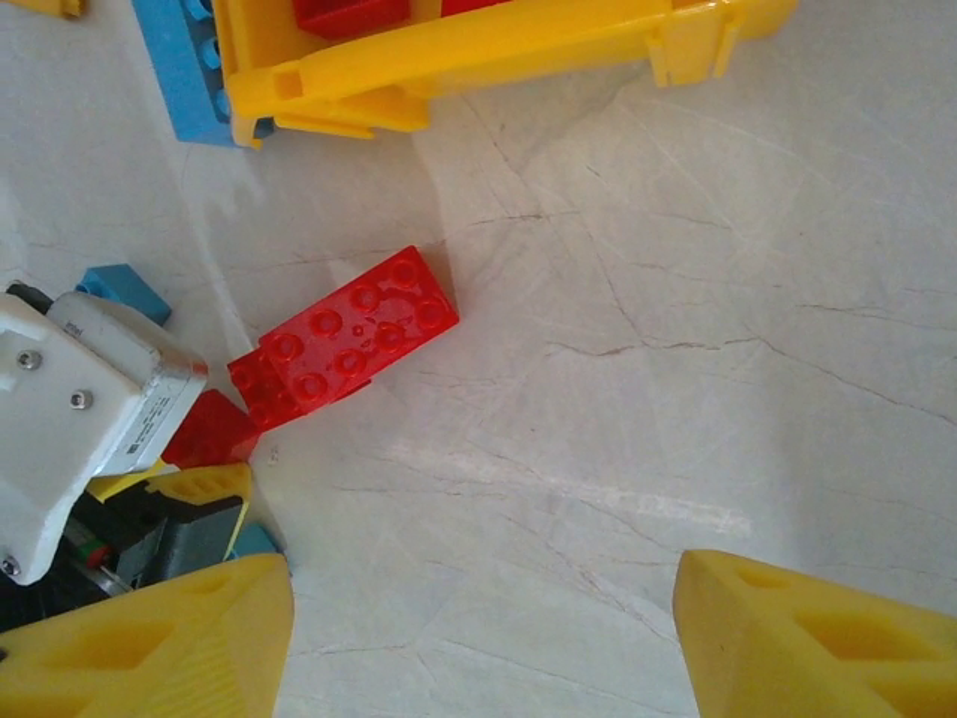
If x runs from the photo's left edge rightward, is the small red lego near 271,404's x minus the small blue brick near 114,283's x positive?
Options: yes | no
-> yes
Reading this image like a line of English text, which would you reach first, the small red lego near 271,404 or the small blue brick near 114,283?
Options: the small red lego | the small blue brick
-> the small blue brick
